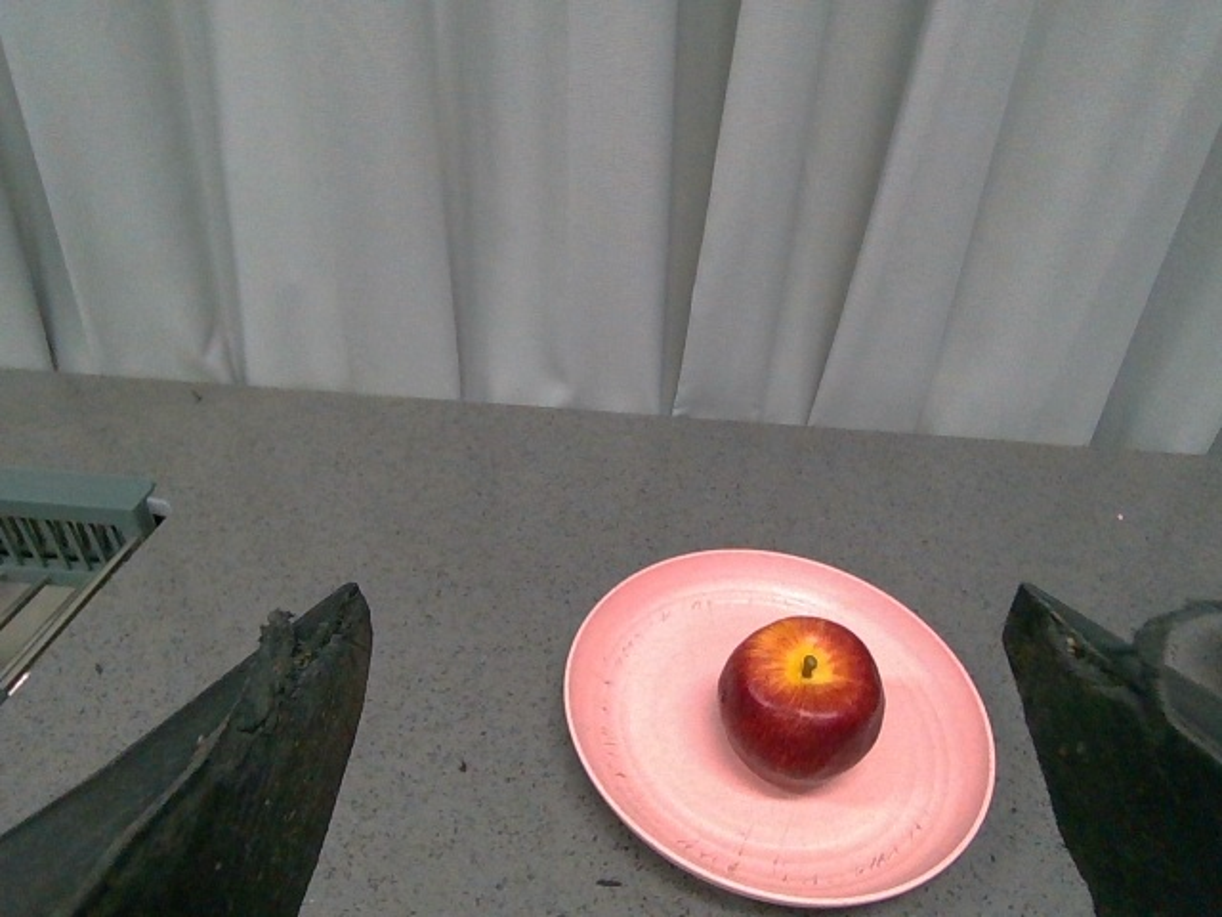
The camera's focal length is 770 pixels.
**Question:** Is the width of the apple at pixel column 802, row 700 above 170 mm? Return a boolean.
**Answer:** False

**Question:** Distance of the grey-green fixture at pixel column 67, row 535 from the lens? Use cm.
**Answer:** 58.2

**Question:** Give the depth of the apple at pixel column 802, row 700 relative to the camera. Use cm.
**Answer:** 35.4

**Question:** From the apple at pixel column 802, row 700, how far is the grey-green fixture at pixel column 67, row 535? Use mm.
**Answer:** 560

